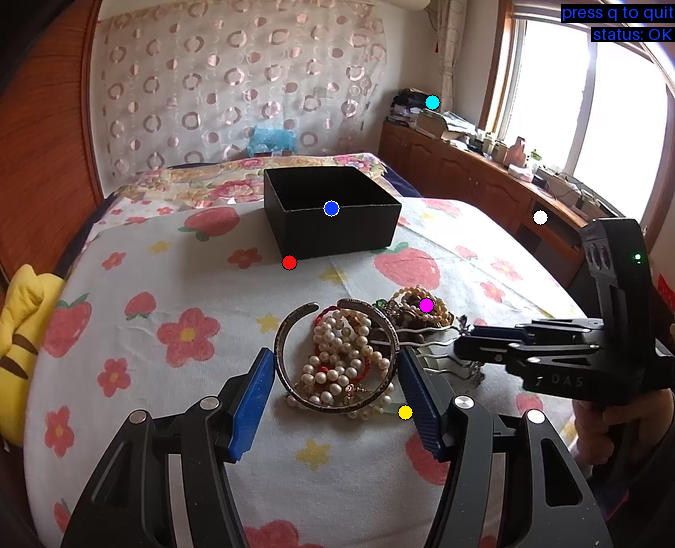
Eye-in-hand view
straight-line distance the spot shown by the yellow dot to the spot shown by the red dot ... 17.5 centimetres
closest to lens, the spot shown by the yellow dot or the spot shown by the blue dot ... the spot shown by the yellow dot
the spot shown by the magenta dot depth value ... 21.1 centimetres
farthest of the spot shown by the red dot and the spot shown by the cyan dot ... the spot shown by the cyan dot
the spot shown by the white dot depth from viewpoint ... 99.1 centimetres
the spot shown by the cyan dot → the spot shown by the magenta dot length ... 227.3 centimetres
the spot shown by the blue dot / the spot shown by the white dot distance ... 132.7 centimetres
